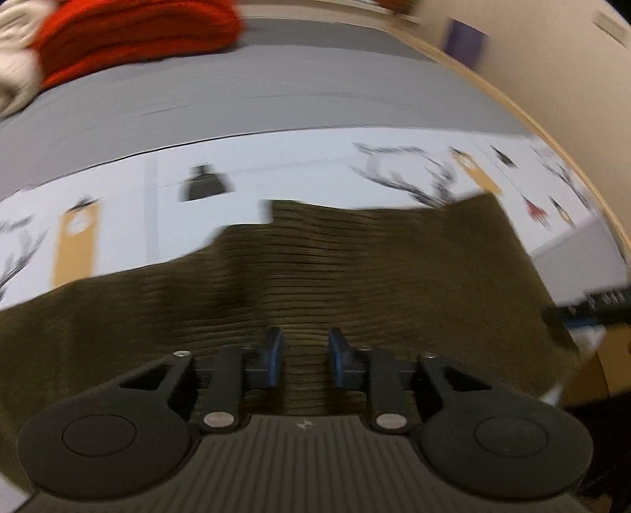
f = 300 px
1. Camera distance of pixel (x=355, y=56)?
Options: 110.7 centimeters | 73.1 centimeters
73.1 centimeters
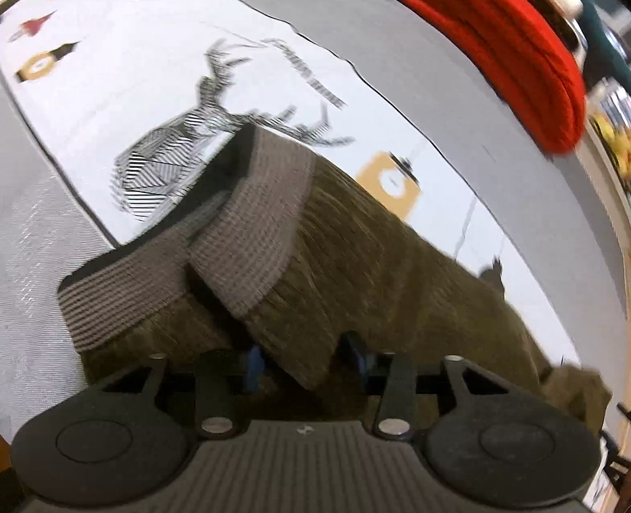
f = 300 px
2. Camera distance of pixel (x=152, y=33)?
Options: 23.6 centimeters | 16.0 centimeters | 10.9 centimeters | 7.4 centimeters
23.6 centimeters
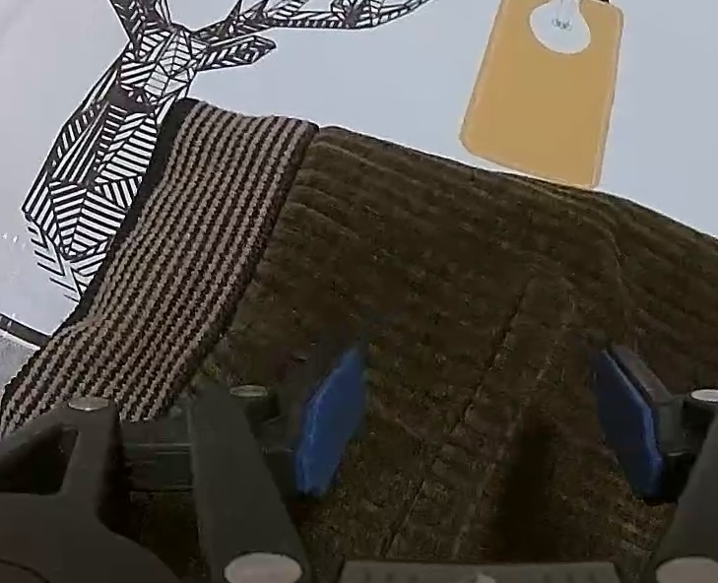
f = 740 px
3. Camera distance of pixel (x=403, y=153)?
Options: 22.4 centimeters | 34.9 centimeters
22.4 centimeters
